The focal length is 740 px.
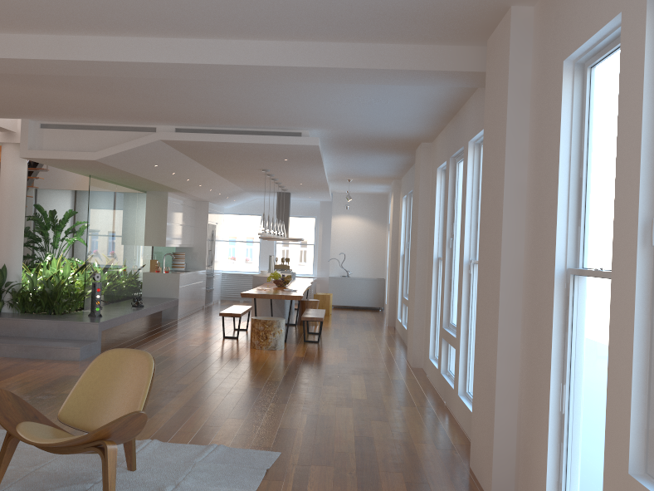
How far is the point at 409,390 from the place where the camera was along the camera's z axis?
24.3ft

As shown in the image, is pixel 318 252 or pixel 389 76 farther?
pixel 318 252

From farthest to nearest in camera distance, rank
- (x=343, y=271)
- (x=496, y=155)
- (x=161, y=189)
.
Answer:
(x=343, y=271)
(x=161, y=189)
(x=496, y=155)

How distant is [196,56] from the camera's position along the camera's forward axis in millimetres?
5070

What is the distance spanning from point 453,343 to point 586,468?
334cm

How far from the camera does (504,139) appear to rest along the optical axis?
424cm

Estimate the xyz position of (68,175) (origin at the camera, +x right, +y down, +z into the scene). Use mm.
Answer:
(-4885, -1317, 13705)

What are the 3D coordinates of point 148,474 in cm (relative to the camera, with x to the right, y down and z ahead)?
(-105, 135, 431)

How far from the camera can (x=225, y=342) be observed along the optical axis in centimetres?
1029

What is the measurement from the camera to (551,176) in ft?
12.1

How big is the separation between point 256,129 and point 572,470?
577 centimetres

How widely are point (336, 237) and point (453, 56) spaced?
12.6 meters

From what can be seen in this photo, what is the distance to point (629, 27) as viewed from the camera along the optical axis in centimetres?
275

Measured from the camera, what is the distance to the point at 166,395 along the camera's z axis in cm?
656

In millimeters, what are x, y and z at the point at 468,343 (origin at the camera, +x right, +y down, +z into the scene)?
(1175, 815, 6189)

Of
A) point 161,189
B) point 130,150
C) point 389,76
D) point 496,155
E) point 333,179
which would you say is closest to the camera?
point 496,155

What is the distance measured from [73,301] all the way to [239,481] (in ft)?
20.1

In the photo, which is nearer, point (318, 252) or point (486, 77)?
point (486, 77)

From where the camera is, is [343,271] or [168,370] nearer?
[168,370]

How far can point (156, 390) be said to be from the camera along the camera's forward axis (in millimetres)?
6756

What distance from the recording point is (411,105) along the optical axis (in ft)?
21.8

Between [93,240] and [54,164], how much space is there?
1809 mm

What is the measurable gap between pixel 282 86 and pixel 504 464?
346 centimetres
